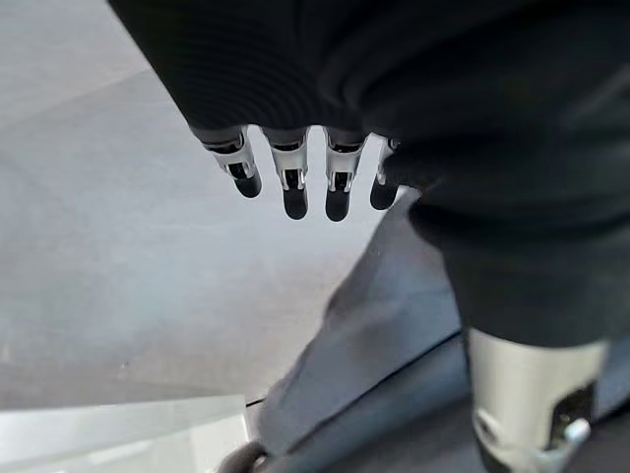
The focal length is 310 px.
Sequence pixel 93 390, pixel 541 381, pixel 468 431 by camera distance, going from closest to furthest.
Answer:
pixel 541 381 < pixel 468 431 < pixel 93 390

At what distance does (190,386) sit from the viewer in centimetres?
55.2

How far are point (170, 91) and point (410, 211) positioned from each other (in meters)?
0.071

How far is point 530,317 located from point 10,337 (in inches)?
32.23

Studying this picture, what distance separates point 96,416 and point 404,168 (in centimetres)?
30.8

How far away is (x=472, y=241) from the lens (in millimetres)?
59

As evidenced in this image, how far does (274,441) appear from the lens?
0.147 metres

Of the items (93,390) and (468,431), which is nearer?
(468,431)

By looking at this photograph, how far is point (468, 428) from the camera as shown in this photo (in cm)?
11.5

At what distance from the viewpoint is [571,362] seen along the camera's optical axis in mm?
64

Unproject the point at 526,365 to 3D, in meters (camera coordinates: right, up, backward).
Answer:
(0.045, -0.024, -0.068)

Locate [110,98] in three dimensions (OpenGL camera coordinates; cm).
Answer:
(-48.4, 35.9, -70.8)

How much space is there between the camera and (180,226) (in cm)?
62.8

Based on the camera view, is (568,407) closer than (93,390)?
Yes

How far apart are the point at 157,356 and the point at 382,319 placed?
22.34 inches

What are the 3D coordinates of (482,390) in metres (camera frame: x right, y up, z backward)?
(0.042, -0.036, -0.082)

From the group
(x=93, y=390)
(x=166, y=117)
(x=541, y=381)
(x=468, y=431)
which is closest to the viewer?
(x=541, y=381)

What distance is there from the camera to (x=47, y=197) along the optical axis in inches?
25.40

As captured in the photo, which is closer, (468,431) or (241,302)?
(468,431)

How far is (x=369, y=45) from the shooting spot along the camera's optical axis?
50 mm

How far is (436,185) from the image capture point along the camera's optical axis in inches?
2.41

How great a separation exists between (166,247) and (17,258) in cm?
29.8

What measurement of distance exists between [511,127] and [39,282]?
0.802 metres
